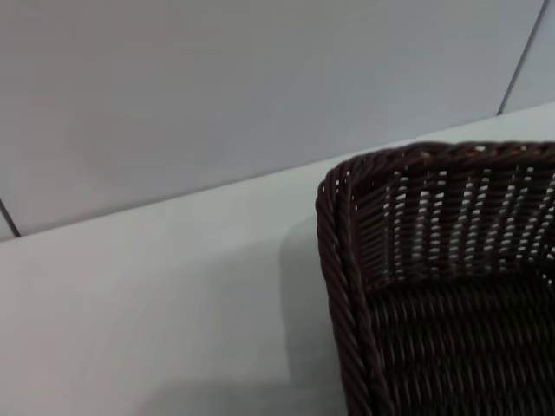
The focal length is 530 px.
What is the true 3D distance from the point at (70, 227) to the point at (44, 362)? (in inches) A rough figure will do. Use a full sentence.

The vector from the point at (70, 227) to the point at (44, 362) has a length of 5 inches.

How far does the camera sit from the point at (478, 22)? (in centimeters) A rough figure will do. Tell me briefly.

The point at (478, 22) sits 47 centimeters from the camera.

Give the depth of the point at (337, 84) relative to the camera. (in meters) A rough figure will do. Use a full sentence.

From the viewpoint of this photo, the point at (337, 84) is 0.47 meters away.

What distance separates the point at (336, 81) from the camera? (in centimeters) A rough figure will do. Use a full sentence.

Looking through the camera, the point at (336, 81) is about 46 centimeters away.

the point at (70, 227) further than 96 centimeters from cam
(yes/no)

no

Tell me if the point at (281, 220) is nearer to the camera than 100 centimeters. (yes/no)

yes

